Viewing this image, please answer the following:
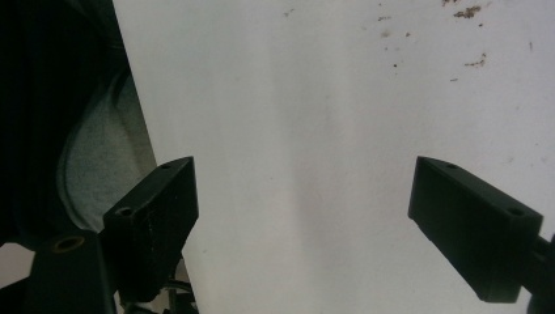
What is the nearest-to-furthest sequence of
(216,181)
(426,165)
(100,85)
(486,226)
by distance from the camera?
(486,226), (426,165), (216,181), (100,85)

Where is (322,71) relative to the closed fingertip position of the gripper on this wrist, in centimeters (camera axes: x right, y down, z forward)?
(2.3, -6.6, 8.7)

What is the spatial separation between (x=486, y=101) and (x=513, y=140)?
34 millimetres

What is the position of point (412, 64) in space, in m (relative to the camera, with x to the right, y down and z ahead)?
(0.093, -0.063, 0.193)

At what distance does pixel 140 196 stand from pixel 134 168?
24.7cm

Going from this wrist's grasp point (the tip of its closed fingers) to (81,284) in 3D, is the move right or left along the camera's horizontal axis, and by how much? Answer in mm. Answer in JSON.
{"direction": "left", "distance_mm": 44}

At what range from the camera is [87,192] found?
29.7cm

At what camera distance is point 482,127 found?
196mm

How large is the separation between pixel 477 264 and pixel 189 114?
19.1cm

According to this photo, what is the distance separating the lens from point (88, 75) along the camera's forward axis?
0.958ft

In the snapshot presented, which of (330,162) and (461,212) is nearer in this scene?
(461,212)

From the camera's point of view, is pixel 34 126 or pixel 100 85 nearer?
pixel 34 126

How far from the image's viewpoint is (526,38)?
185mm

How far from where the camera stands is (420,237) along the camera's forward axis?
0.211 m

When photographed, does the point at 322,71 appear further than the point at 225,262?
No

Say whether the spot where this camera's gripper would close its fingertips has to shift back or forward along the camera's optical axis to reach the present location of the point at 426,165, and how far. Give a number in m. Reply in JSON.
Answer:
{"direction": "back", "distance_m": 0.021}

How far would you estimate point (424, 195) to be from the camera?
0.093 meters

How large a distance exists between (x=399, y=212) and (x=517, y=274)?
0.485 ft

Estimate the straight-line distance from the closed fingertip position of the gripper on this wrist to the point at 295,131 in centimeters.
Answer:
9.8

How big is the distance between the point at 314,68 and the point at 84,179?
26.0 centimetres

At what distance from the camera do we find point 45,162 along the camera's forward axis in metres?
0.279

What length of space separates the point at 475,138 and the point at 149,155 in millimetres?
285

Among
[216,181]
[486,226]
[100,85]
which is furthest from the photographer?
[100,85]

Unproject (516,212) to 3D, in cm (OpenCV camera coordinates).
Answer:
(5.6, 1.3, 6.6)

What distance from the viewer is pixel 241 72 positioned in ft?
0.667

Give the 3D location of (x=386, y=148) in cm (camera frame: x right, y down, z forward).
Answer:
(7.8, -0.6, 20.3)

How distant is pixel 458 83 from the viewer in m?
0.193
